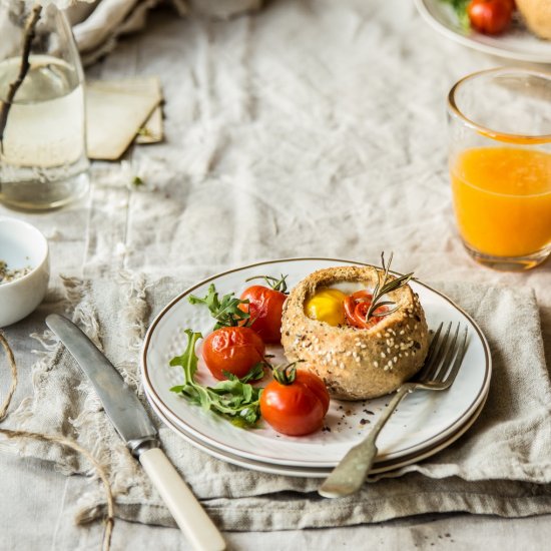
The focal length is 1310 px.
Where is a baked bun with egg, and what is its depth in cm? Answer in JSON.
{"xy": [354, 345], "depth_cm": 78.5}
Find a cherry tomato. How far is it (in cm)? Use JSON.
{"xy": [295, 402], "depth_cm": 75.0}
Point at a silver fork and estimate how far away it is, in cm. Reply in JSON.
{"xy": [428, 381], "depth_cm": 80.3}
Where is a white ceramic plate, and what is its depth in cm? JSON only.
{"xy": [343, 418], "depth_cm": 78.5}
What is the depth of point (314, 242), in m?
1.030
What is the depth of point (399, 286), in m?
0.819
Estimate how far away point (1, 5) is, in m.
0.969
